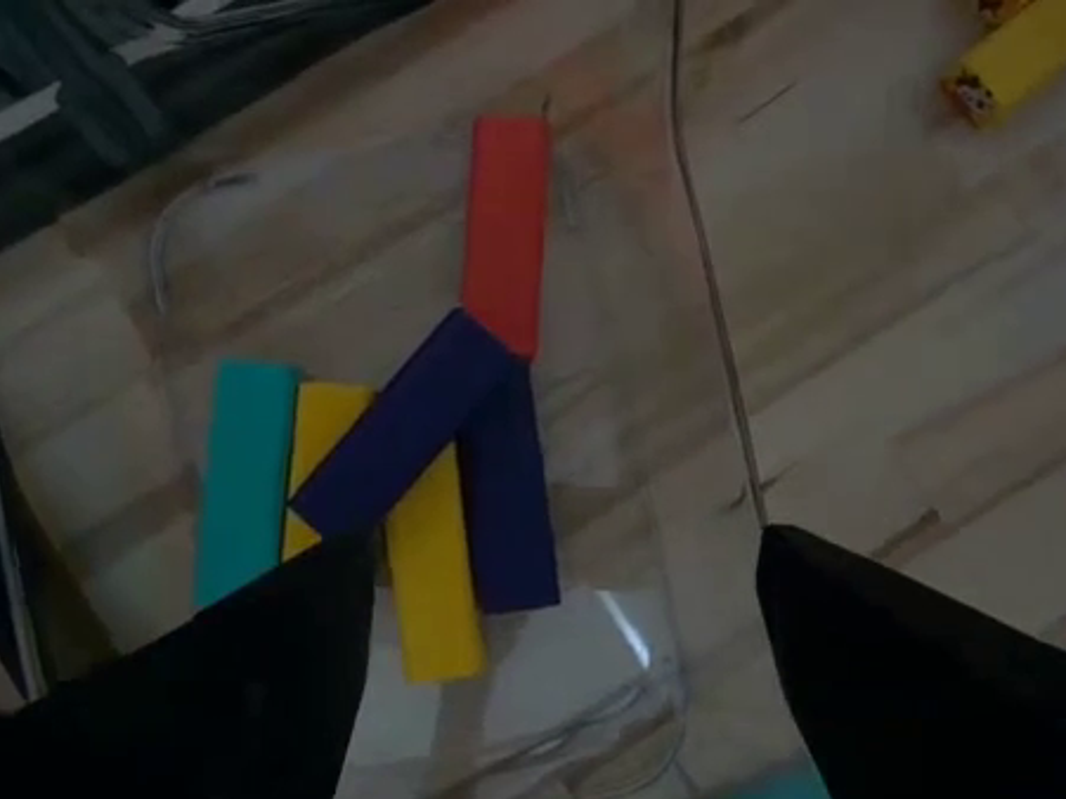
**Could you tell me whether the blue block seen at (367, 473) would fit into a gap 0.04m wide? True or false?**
True

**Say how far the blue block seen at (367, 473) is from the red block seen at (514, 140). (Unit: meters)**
0.113m

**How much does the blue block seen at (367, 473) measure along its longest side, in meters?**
0.075m

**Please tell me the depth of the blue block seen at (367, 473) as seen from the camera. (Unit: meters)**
0.221m

